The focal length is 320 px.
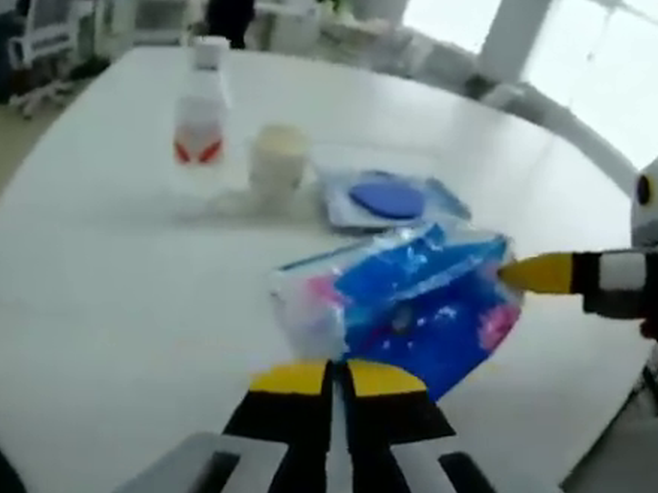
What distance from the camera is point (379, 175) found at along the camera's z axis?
1.495 ft

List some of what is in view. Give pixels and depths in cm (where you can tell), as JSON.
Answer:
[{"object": "white bench", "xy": [112, 280], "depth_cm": 23.1}, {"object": "paper cup", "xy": [280, 159], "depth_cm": 29.5}, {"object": "clear bottle", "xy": [199, 118]}]

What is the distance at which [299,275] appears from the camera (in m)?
0.151

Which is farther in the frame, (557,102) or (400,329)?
(557,102)

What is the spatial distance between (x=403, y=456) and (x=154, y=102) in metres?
0.615

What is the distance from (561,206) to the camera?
634 mm

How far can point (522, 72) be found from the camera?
2.179m

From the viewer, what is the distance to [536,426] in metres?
0.225

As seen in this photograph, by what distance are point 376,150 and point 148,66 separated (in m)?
0.618

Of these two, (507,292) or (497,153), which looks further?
(497,153)

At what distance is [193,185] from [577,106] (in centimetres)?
279.6

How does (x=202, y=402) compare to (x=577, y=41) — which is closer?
(x=202, y=402)

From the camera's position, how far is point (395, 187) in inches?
16.99

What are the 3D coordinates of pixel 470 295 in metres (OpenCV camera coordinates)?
(0.081, 0.029, 0.169)

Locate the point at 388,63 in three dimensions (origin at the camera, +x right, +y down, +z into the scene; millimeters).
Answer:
(505, -1559, 2361)

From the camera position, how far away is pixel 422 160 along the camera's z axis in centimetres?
55.4

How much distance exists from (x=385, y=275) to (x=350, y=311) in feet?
0.105

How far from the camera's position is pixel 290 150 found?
31.3cm
